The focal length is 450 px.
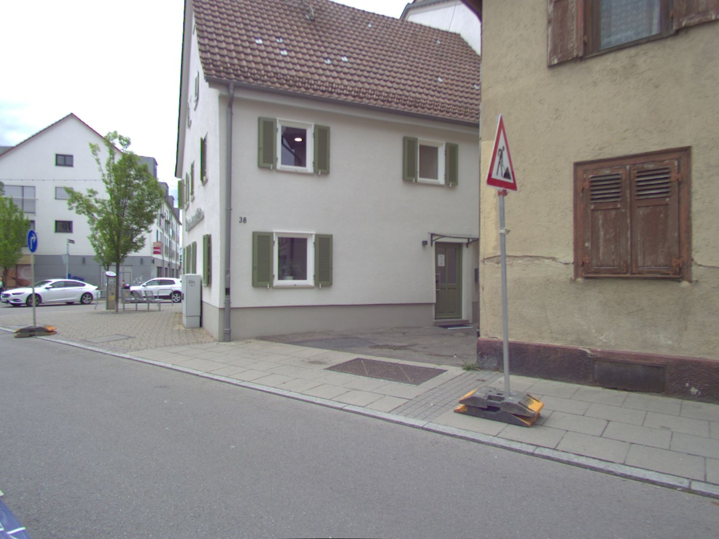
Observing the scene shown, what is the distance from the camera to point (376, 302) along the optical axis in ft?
36.1

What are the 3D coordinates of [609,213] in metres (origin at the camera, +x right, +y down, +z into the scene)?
(3.05, -0.67, 5.67)

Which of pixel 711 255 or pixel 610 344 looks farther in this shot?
pixel 610 344

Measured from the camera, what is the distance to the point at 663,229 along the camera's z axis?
5.34 metres

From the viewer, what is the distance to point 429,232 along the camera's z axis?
38.7 ft

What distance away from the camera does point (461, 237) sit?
12.2 metres

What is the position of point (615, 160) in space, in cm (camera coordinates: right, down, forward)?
(309, -128, 561)

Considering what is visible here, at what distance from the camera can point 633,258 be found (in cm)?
551

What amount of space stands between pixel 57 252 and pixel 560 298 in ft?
137

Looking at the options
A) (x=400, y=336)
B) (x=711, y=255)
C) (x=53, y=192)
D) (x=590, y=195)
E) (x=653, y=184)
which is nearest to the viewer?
(x=711, y=255)

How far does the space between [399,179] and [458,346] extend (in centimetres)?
433

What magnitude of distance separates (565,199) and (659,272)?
137 centimetres

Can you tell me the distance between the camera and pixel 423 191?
11672mm

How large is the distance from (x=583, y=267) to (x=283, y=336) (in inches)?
248

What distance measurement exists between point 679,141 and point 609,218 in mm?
1043

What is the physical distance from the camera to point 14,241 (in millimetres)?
28971

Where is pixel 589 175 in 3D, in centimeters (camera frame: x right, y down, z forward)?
(286, -114, 575)

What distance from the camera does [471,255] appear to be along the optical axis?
40.7 feet

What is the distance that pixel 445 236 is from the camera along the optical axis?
12027mm

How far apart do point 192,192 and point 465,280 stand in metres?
8.69

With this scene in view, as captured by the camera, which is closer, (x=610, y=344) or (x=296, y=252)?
(x=610, y=344)

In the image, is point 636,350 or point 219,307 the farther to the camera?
point 219,307

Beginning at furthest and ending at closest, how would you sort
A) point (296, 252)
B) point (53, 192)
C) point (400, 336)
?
point (53, 192), point (296, 252), point (400, 336)
